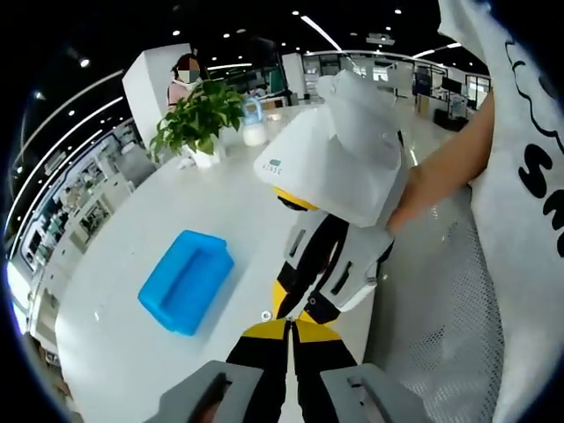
Looking at this photo, what's the depth of point column 197, row 189?
I'd say 0.539 metres.

Tell me the distance from the viewpoint to point column 148, row 139.
That's 2.181 metres.

How far back from point column 361, row 144 is point column 247, row 262 along the optical axis?
Depth difference is 0.244 metres.

